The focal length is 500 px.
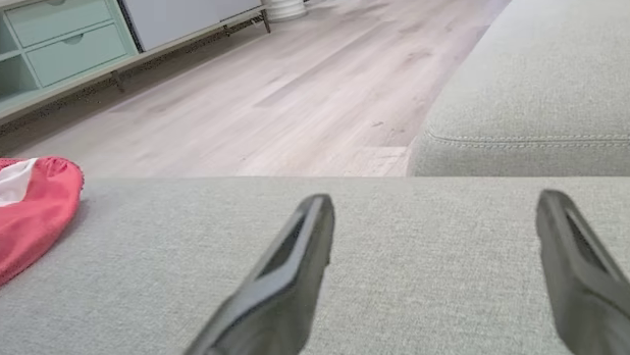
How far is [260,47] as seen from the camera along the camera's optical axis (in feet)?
9.206

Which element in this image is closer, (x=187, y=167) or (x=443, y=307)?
(x=443, y=307)

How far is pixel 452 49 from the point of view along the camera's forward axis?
195.1cm

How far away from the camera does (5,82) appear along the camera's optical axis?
2.139 metres

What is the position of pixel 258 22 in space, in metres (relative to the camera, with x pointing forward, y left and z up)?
(3.375, 0.348, 0.994)

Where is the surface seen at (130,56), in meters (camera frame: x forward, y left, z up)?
(2.382, 0.774, 0.524)

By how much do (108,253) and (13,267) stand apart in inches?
2.37

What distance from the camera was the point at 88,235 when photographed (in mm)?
404

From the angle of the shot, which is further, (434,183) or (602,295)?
(434,183)

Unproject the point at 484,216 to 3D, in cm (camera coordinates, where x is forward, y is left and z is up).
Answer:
(27.9, -9.7, -2.3)

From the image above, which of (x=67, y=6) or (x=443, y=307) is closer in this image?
(x=443, y=307)

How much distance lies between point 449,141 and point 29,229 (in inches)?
13.77

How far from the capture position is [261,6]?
3.041m

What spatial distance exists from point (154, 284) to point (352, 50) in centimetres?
208.9

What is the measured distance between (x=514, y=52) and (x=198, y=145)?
124.2cm

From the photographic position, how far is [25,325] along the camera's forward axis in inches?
12.14

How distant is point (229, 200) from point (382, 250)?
165mm

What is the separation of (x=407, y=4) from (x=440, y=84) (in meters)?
1.612

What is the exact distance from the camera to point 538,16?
69.4 centimetres

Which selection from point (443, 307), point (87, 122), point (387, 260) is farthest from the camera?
point (87, 122)

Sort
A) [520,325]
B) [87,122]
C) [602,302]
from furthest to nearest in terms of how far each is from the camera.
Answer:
1. [87,122]
2. [520,325]
3. [602,302]

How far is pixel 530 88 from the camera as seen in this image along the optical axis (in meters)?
0.488

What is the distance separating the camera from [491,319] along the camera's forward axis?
202 mm
